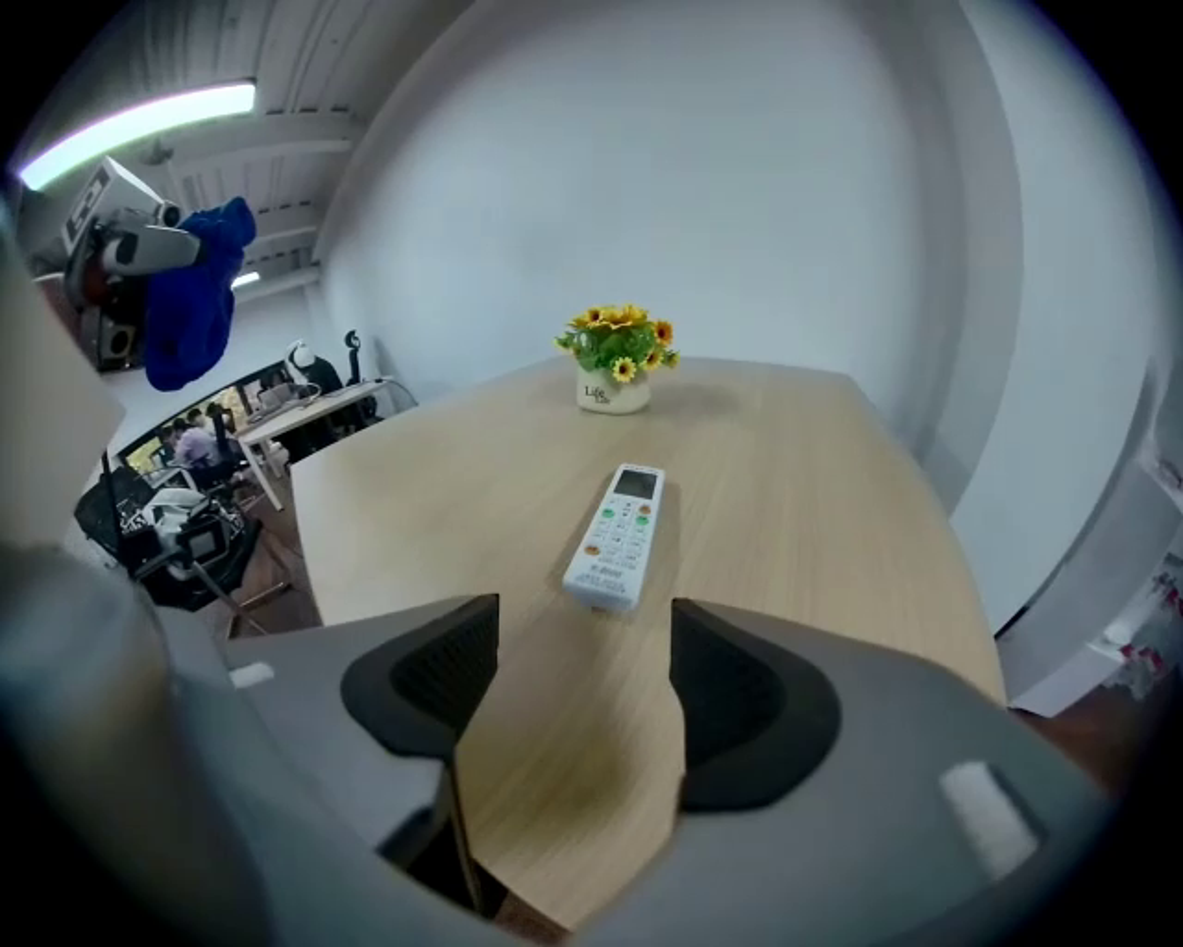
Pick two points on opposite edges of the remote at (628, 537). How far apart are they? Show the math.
Actual span ≈ 4.2 cm
Endpoints: (589, 529), (652, 543)
Span in the image = sqrt((652 - 589)^2 + (543 - 529)^2) = 65 px
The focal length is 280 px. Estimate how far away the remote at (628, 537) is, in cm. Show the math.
Distance = focal length * actual span / span in the image = 280 * 4.2 / 65 = 18.1 cm
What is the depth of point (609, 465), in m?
0.287
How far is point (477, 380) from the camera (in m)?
1.413
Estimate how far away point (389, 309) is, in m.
1.638
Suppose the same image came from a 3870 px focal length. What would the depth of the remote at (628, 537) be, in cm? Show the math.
Distance = focal length * actual span / span in the image = 3870 * 4.2 / 65 = 250.1 cm
